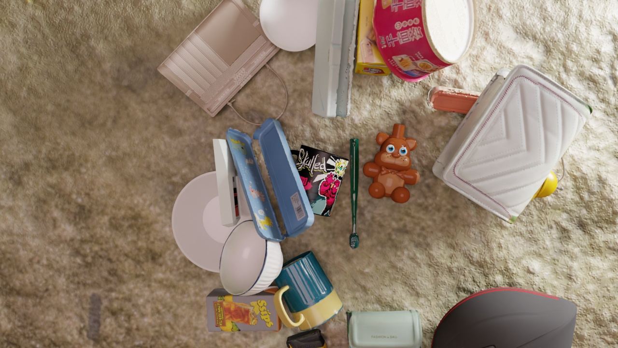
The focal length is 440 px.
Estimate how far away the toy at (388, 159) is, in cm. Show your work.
Opposite edges: (396, 123), (396, 202)
Actual size ~ 13.0 cm
Size in the image = 202 - 123 = 79 px
Distance = focal length * actual size / size in the image = 440 * 13.0 / 79 = 72.4 cm
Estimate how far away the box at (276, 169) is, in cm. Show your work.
Opposite edges: (257, 128), (294, 236)
Actual size ~ 17.9 cm
Size in the image = sqrt((294 - 257)**2 + (236 - 128)**2) = 114 px
Distance = focal length * actual size / size in the image = 440 * 17.9 / 114 = 69.1 cm
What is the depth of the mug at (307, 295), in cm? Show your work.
Opposite edges: (285, 262), (320, 324)
Actual size ~ 11.7 cm
Size in the image = sqrt((320 - 285)**2 + (324 - 262)**2) = 71 px
Distance = focal length * actual size / size in the image = 440 * 11.7 / 71 = 72.5 cm
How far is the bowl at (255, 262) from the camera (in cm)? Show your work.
Opposite edges: (251, 220), (251, 295)
Actual size ~ 11.9 cm
Size in the image = 295 - 220 = 75 px
Distance = focal length * actual size / size in the image = 440 * 11.9 / 75 = 69.8 cm
